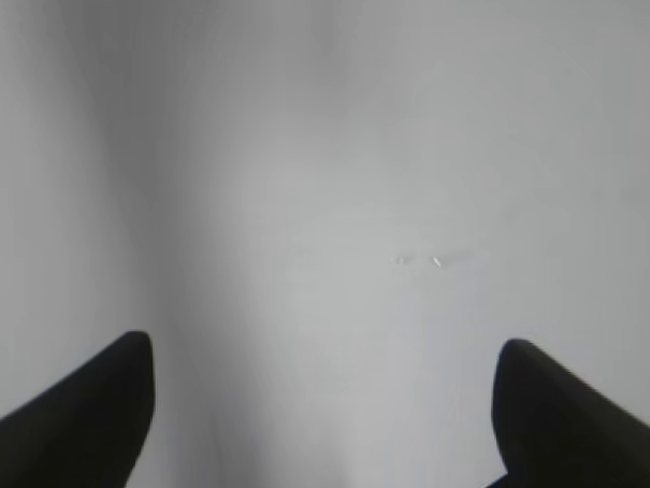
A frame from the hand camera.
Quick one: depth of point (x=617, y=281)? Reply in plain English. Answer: Looking through the camera, point (x=617, y=281) is about 29.3 centimetres away.
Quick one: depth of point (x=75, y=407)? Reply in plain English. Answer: Looking through the camera, point (x=75, y=407) is about 8.6 centimetres away.
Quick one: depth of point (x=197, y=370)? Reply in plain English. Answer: Looking through the camera, point (x=197, y=370) is about 29.2 centimetres away.
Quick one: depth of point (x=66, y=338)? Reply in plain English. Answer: Looking through the camera, point (x=66, y=338) is about 28.2 centimetres away.
